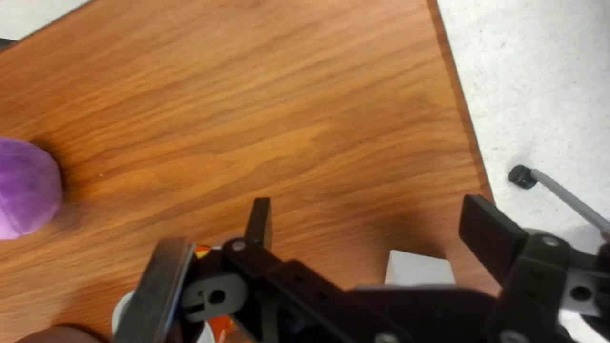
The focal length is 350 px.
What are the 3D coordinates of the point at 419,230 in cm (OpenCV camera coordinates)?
(7.5, 3.8, 23.3)

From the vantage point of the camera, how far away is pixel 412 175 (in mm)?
225

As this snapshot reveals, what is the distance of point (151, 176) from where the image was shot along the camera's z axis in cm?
25.9

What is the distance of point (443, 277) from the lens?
0.217 meters

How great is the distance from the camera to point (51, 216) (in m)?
0.254

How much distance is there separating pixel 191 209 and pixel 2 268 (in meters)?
0.197

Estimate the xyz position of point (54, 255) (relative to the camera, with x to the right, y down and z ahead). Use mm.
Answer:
(-213, 69, 295)

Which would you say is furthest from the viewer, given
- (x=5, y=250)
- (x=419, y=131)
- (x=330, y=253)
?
(x=5, y=250)

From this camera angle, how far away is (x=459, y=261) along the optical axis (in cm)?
23.2

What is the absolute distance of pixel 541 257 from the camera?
0.354 ft

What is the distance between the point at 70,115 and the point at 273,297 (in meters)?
0.243

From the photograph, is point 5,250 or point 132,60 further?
point 5,250

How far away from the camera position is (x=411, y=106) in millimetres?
214

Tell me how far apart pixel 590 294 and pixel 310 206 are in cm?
15.8

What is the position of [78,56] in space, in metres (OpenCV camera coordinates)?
(-0.157, -0.080, 0.241)

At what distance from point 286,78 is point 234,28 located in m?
0.043

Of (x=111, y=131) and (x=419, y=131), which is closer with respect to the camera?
(x=419, y=131)

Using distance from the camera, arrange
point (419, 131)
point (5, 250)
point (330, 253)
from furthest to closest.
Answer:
point (5, 250), point (330, 253), point (419, 131)

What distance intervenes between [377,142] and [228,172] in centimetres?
10.5

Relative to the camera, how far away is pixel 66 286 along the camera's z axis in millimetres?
302

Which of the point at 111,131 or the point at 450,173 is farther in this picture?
the point at 111,131

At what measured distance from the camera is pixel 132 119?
0.814 ft

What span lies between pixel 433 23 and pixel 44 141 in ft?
0.934
